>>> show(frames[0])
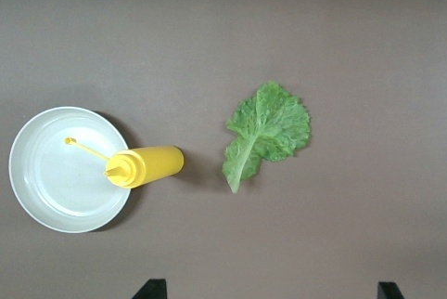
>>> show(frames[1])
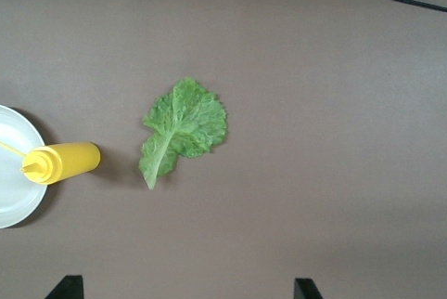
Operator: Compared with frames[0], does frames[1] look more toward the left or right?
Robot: right
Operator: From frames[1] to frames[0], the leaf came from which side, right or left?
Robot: left
